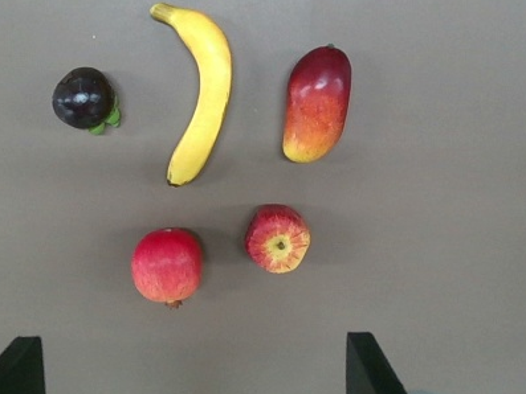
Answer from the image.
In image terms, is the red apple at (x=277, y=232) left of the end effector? no
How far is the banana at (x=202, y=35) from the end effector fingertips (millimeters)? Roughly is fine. 386 mm
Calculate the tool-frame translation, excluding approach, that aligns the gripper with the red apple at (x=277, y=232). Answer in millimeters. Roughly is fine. right by 57 mm and down by 48 mm
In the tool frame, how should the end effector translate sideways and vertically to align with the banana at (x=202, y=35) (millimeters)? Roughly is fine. left by 19 mm and up by 148 mm
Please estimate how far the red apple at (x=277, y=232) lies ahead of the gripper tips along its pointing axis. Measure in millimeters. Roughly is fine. 347 mm
